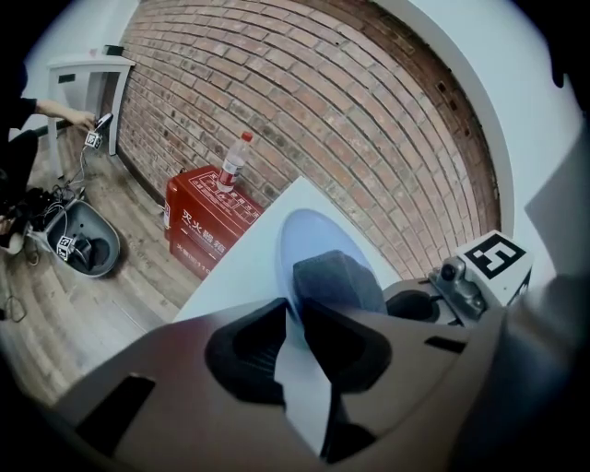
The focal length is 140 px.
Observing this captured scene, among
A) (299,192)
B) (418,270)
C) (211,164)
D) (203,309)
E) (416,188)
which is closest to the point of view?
(203,309)

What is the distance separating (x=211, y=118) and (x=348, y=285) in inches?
27.70

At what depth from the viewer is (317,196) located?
1.467ft

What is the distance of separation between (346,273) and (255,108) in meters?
0.575

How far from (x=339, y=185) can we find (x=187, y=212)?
0.566 m

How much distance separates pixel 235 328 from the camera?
0.181 ft

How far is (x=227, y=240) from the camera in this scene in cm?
45.2

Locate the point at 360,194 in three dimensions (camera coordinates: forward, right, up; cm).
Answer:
(47.7, 24.5, 14.4)

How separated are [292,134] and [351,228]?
404 millimetres

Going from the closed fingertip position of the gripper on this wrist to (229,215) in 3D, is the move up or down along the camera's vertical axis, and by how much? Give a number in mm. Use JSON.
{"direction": "up", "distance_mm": 113}

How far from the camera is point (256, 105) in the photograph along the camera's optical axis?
14.80 inches

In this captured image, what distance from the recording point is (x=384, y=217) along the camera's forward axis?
19.72 inches

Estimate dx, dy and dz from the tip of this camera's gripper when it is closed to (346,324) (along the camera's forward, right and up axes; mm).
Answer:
(-49, 18, 6)

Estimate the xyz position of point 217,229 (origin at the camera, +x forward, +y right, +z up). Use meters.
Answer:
(0.437, -0.264, 0.013)

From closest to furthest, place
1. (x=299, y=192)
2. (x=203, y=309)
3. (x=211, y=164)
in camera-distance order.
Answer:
(x=203, y=309) < (x=299, y=192) < (x=211, y=164)

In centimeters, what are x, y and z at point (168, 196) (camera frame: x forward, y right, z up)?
(49.8, -58.2, 16.6)

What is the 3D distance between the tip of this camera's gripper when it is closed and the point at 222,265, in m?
0.079

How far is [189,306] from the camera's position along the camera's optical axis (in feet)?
0.273

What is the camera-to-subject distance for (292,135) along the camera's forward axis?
41.7 cm

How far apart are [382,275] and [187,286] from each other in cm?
100.5

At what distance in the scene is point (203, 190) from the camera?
1.385 ft

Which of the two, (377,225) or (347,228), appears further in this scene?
(377,225)

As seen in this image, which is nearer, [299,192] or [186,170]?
[299,192]

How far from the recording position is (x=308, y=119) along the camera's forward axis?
1.248 ft

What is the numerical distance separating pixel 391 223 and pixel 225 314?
24.75 inches

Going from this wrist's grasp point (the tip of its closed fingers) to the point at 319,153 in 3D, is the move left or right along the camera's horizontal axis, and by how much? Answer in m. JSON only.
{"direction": "right", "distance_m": 0.076}

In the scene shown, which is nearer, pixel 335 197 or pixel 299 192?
pixel 299 192
